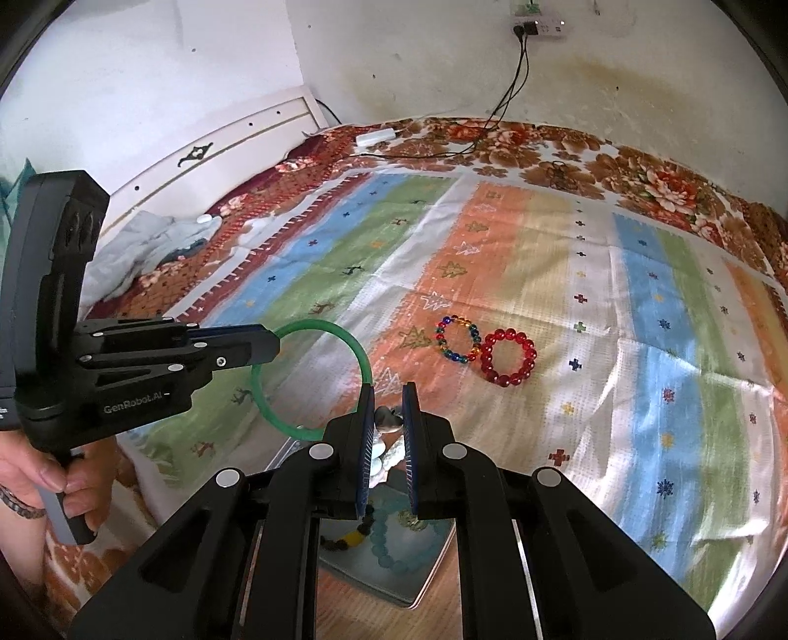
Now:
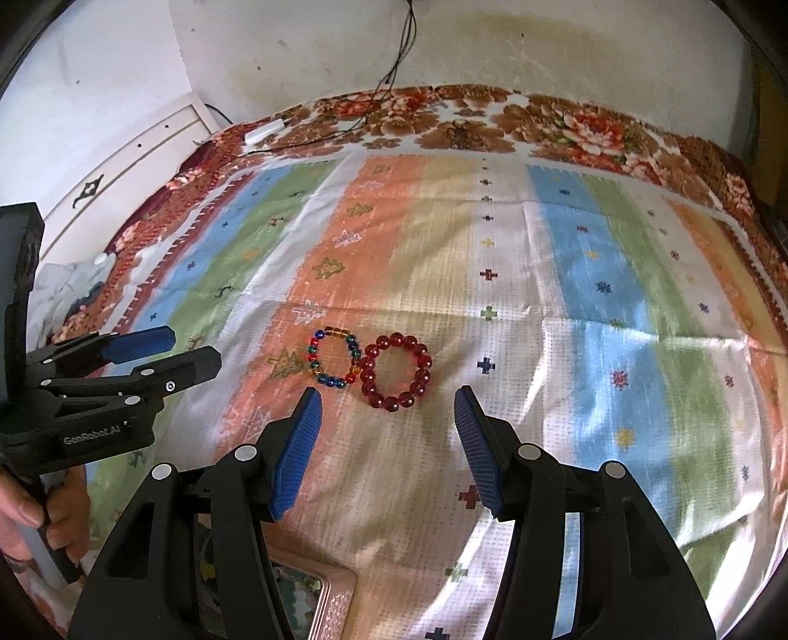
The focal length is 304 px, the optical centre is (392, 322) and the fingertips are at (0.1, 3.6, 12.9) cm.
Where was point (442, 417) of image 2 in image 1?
[540, 397]
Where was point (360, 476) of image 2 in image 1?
[472, 434]
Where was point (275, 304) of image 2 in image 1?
[404, 290]
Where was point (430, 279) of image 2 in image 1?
[537, 294]
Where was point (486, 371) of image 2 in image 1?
[575, 369]
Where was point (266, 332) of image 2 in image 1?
[396, 310]
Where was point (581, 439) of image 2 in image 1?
[637, 433]
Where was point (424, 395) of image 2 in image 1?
[528, 378]
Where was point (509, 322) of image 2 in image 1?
[594, 336]
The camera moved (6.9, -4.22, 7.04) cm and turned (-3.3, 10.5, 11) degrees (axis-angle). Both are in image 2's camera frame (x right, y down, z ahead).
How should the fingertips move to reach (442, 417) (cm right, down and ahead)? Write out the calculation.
Match in image 1: (540, 397)
Lens distortion: noticeable, but triangulation still works here
Corrected for the turn = (540, 397) rotated by (3.3, -10.5, -11) degrees = (484, 352)
Shift in y = 352 − 417 = -65 px
Pixels from centre = 352 − 322 = 30 px
Depth = (focal length × move down − pixels from centre × move ahead) / shift = (304 × (-4.22) − 30 × 7.04) / (-65) = (-1282.88 − 211.2) / (-65) = -1494.08 / (-65) = 23.0 cm
Right of the camera ≈ 3.9 cm
Down from the camera ≈ 7.5 cm
From the fingertips = (right, down, depth) − fingertips = (3.9, 7.5, 23.0) − (0.1, 3.6, 12.9) = (3.8, 3.9, 10.1) cm
Would the fingertips close on that exact spot? no
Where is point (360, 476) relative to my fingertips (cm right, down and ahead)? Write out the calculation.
Match in image 1: (472, 434)
Lens distortion: too large to triangulate
Depth by eye ≈ 21.3 cm
Right of the camera ≈ -2.5 cm
Down from the camera ≈ 12.0 cm
From the fingertips = (right, down, depth) − fingertips = (-2.5, 12.0, 21.3) − (0.1, 3.6, 12.9) = (-2.6, 8.4, 8.4) cm
Would the fingertips close on that exact spot? no
